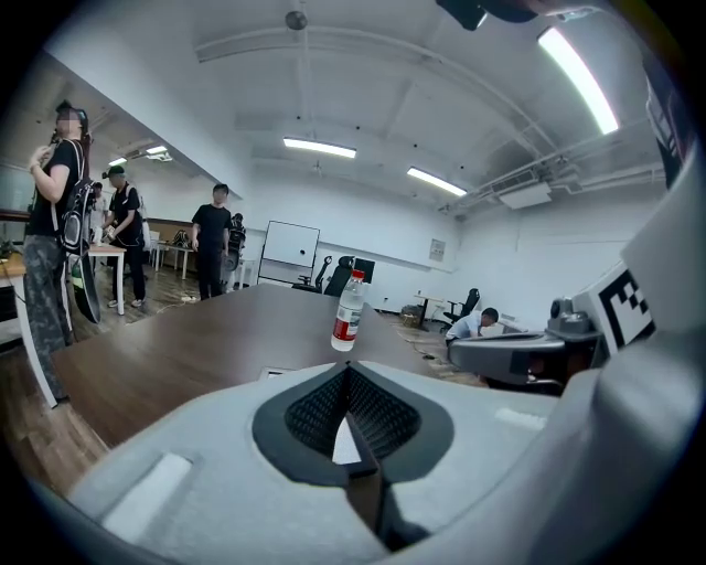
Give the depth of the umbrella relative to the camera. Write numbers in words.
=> no umbrella in this image
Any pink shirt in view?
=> no
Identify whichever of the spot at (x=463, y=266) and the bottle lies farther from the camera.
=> the spot at (x=463, y=266)
